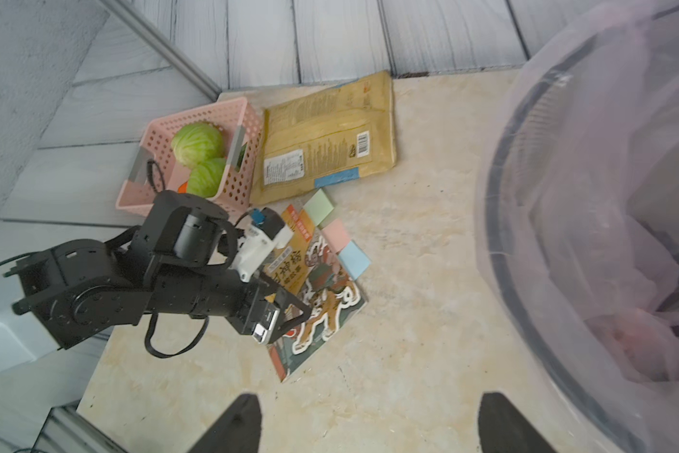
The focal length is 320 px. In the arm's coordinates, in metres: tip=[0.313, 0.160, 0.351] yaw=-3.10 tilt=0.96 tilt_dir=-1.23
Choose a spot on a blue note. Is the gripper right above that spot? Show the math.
Blue note: at (354, 259)
Spot straight below the gripper: (482, 376)
Error right in the picture ≈ -0.166 m
Error up in the picture ≈ 0.146 m
Picture right, in the arm's axes = (cos(yaw), sin(yaw)) = (cos(-3.10), sin(-3.10)) = (-0.999, -0.042)
Picture up, in the arm's axes = (-sin(yaw), cos(yaw)) = (0.042, -0.999)
Move = error right * picture right + error up * picture up = -0.166 * (-0.999, -0.042) + 0.146 * (0.042, -0.999) = (0.172, -0.139) m
Target = tip + move = (0.313, 0.160) + (0.172, -0.139) = (0.485, 0.021) m
Distance to move = sqrt(0.172^2 + (-0.139)^2) = 0.221 m
Lined up (within 0.02 m)? 0.221 >= 0.02, so no
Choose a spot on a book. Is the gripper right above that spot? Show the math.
Book: at (320, 307)
Spot straight below the gripper: (482, 376)
Error right in the picture ≈ -0.219 m
Error up in the picture ≈ 0.083 m
Picture right, in the arm's axes = (cos(yaw), sin(yaw)) = (cos(-3.10), sin(-3.10)) = (-0.999, -0.042)
Picture up, in the arm's axes = (-sin(yaw), cos(yaw)) = (0.042, -0.999)
Move = error right * picture right + error up * picture up = -0.219 * (-0.999, -0.042) + 0.083 * (0.042, -0.999) = (0.222, -0.074) m
Target = tip + move = (0.313, 0.160) + (0.222, -0.074) = (0.535, 0.086) m
Distance to move = sqrt(0.222^2 + (-0.074)^2) = 0.234 m
Lined up (within 0.02 m)? 0.234 >= 0.02, so no
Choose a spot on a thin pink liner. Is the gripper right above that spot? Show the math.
Thin pink liner: at (661, 157)
Spot straight below the gripper: (482, 376)
Error right in the picture ≈ 0.158 m
Error up in the picture ≈ 0.137 m
Picture right, in the arm's axes = (cos(yaw), sin(yaw)) = (cos(-3.10), sin(-3.10)) = (-0.999, -0.042)
Picture up, in the arm's axes = (-sin(yaw), cos(yaw)) = (0.042, -0.999)
Move = error right * picture right + error up * picture up = 0.158 * (-0.999, -0.042) + 0.137 * (0.042, -0.999) = (-0.152, -0.143) m
Target = tip + move = (0.313, 0.160) + (-0.152, -0.143) = (0.161, 0.017) m
Distance to move = sqrt((-0.152)^2 + (-0.143)^2) = 0.209 m
Lined up (within 0.02 m)? 0.209 >= 0.02, so no
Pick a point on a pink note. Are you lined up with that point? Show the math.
Pink note: at (335, 234)
Spot straight below the gripper: (482, 376)
Error right in the picture ≈ -0.201 m
Error up in the picture ≈ 0.188 m
Picture right, in the arm's axes = (cos(yaw), sin(yaw)) = (cos(-3.10), sin(-3.10)) = (-0.999, -0.042)
Picture up, in the arm's axes = (-sin(yaw), cos(yaw)) = (0.042, -0.999)
Move = error right * picture right + error up * picture up = -0.201 * (-0.999, -0.042) + 0.188 * (0.042, -0.999) = (0.209, -0.179) m
Target = tip + move = (0.313, 0.160) + (0.209, -0.179) = (0.522, -0.019) m
Distance to move = sqrt(0.209^2 + (-0.179)^2) = 0.275 m
Lined up (within 0.02 m)? 0.275 >= 0.02, so no
